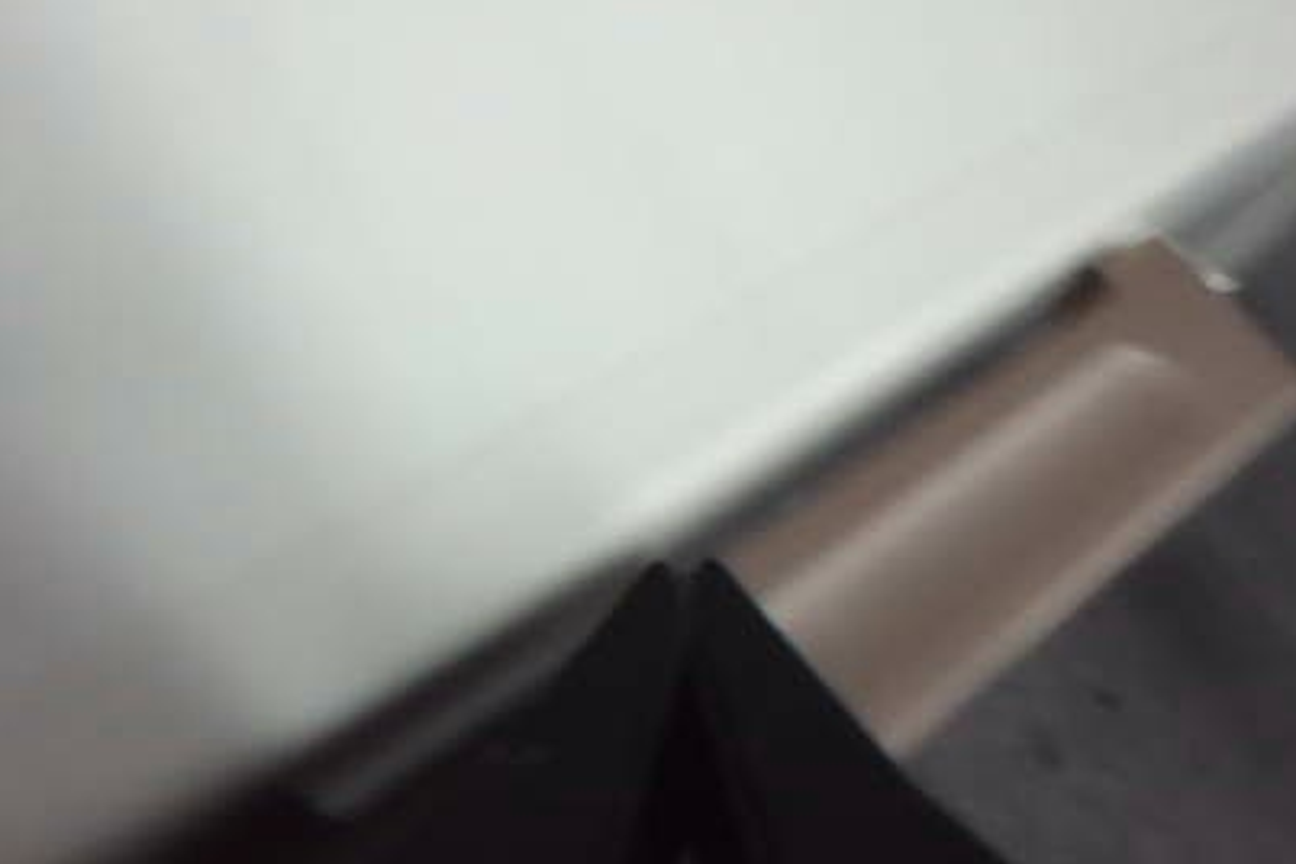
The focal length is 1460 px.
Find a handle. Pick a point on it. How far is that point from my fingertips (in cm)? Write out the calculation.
Where the fingertips would meet: pixel (700, 601), depth ≈ 12.3 cm
Handle: pixel (1055, 491), depth ≈ 15.0 cm
Forward = object depth − fingertip depth = 15.0 − 12.3 = 2.7 cm
Right of the fingertips ≈ 3.7 cm
Down from the fingertips ≈ -0.5 cm
Total distance = √(forward² + right² + down²) = √(2.7² + 3.7² + (-0.5)²) = 4.6 cm
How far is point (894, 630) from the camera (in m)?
0.136
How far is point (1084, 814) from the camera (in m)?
0.345
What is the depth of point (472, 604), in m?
0.119
